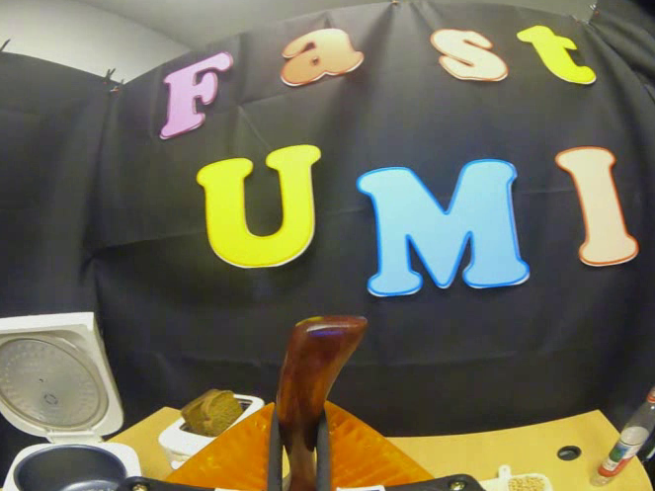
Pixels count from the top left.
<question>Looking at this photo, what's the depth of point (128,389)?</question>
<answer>74.6 centimeters</answer>
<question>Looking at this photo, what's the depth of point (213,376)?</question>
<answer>73.4 centimeters</answer>
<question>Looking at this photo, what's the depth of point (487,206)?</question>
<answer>62.5 centimeters</answer>
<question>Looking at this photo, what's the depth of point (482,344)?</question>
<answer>59.4 centimeters</answer>
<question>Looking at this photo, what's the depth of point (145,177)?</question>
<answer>80.9 centimeters</answer>
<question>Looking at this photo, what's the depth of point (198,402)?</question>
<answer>42.2 centimeters</answer>
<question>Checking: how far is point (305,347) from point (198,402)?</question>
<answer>45.7 centimeters</answer>
